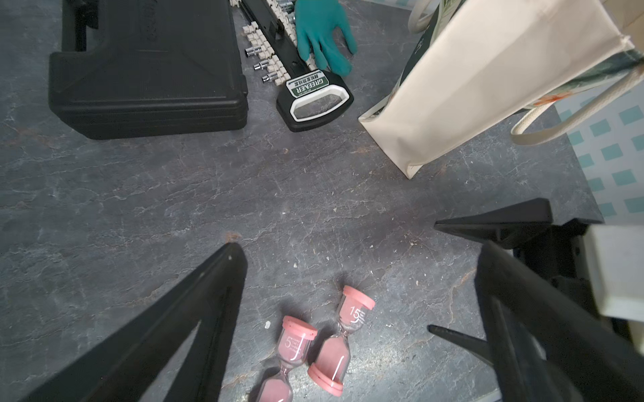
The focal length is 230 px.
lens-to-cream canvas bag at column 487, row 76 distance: 21.7 centimetres
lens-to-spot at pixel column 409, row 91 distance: 27.4 centimetres
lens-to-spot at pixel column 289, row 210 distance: 34.2 centimetres
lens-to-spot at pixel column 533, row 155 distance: 49.2 centimetres
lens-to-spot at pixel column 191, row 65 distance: 27.8 centimetres
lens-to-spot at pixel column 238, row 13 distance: 39.0 centimetres
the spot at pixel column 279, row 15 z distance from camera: 38.6 centimetres
